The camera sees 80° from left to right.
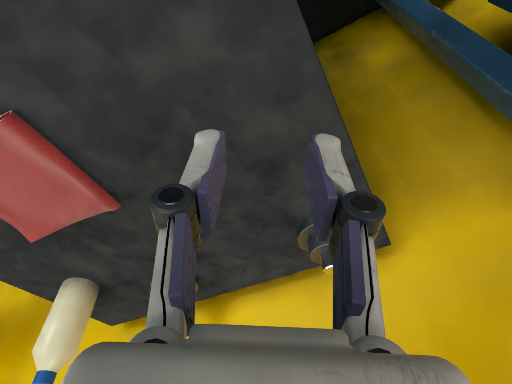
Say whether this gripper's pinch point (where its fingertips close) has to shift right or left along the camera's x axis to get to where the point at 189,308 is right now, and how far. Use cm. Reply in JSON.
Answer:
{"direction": "left", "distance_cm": 2.3}

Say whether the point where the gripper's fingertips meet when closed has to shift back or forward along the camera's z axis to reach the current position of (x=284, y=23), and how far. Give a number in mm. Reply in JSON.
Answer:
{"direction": "forward", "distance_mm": 105}

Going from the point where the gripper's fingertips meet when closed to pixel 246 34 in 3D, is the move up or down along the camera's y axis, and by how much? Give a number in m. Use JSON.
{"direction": "up", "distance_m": 0.118}

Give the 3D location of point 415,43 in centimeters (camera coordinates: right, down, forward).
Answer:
(42.5, -39.6, 80.9)

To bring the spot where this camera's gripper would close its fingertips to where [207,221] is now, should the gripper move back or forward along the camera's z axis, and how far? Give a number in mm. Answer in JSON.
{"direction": "back", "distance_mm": 20}

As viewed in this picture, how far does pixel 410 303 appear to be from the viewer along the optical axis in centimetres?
43.6

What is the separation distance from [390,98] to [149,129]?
619mm

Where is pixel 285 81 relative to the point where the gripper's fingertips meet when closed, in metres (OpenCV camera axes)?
(0.022, -0.091, 0.139)

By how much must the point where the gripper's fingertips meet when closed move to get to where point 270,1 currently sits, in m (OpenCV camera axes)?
(0.006, -0.135, 0.094)

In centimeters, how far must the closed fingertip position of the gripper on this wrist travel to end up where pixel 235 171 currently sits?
21.8

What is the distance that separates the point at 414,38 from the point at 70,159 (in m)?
0.890

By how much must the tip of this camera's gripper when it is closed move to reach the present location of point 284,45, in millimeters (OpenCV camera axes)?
(19, -113, 117)

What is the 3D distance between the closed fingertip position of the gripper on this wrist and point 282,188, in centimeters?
24.0

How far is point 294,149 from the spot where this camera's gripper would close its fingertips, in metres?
0.202

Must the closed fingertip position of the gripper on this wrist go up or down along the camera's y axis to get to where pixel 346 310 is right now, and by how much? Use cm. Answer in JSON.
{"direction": "down", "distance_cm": 4.1}

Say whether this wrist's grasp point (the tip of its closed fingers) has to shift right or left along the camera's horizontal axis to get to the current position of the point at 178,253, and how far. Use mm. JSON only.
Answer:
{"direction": "left", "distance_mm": 27}

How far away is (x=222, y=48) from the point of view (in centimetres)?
25.3

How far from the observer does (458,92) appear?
0.634 metres

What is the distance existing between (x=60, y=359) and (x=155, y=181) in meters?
0.312

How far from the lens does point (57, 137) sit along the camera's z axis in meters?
0.310
